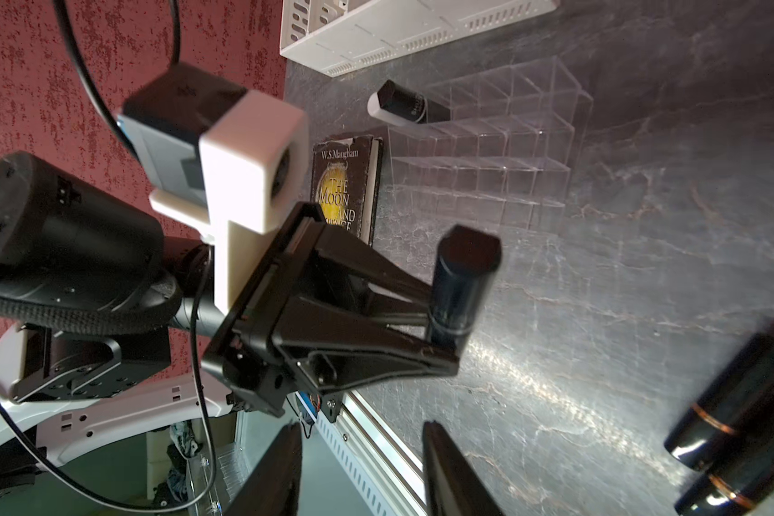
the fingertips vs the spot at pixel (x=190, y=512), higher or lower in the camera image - Higher
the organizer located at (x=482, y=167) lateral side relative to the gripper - Right
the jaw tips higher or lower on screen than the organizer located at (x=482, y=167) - Lower
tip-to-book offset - 1.9 centimetres left, then 1.1 centimetres up, then 37.4 centimetres forward
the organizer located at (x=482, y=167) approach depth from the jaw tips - 23.4 centimetres
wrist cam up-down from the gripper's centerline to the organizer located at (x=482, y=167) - 3.8 centimetres up
